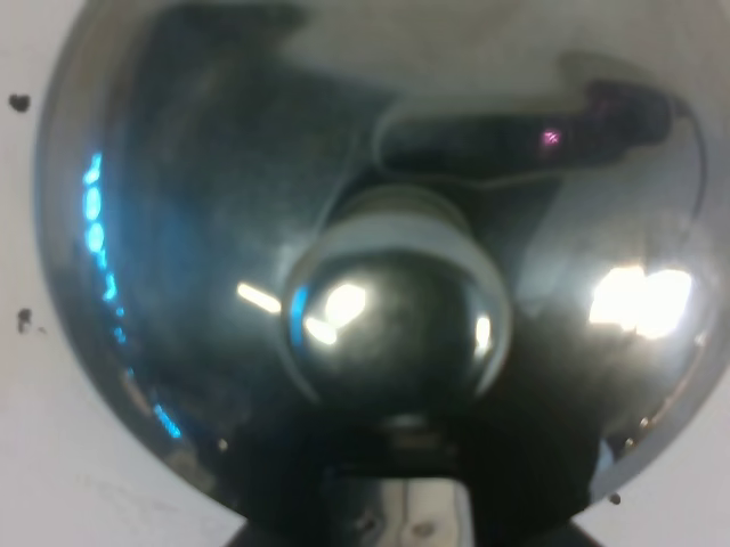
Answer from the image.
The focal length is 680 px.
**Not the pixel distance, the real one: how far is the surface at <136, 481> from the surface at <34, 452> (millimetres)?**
30 millimeters

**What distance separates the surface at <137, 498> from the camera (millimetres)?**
193 millimeters

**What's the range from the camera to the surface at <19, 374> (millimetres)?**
190 millimeters

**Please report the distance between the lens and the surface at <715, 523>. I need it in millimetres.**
182 millimeters

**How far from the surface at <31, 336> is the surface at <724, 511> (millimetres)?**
190 millimeters

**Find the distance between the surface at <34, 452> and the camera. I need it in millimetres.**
195 millimeters

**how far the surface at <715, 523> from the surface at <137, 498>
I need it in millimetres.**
156 millimeters

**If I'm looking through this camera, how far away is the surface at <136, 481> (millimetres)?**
192 millimeters

